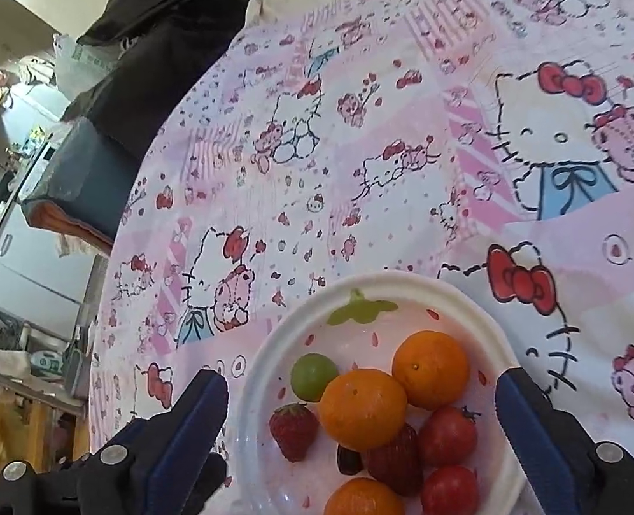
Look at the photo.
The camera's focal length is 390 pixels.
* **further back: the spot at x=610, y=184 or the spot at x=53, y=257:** spot at x=53, y=257
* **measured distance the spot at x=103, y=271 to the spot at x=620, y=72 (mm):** 2696
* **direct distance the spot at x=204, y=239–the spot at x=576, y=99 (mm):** 371
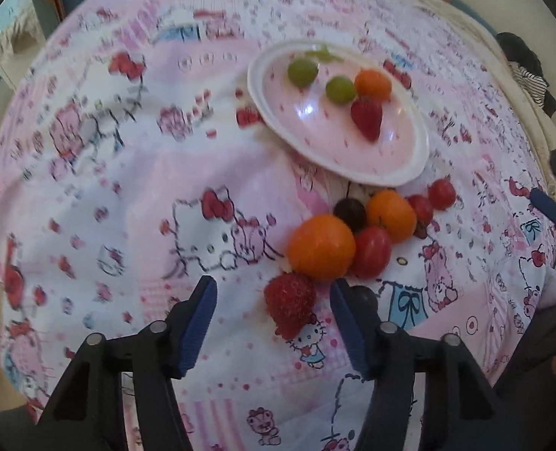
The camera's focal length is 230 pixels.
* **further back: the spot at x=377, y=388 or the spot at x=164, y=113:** spot at x=164, y=113
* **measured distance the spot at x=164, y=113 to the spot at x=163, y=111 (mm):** 3
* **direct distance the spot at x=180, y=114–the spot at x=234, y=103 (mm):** 48
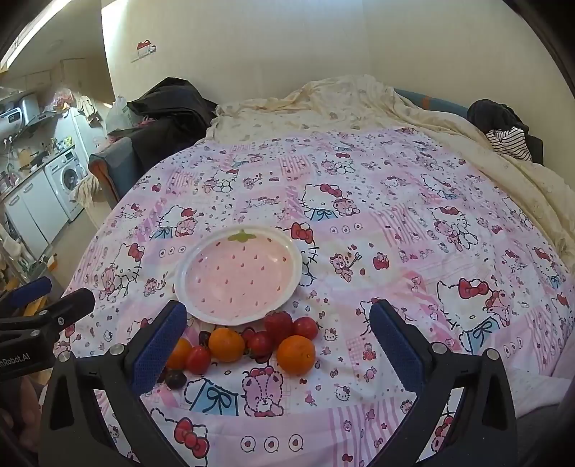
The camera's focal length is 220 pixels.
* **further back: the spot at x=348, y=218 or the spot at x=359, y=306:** spot at x=348, y=218
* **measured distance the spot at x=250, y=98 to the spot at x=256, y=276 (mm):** 1517
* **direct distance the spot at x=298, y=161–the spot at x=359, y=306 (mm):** 461
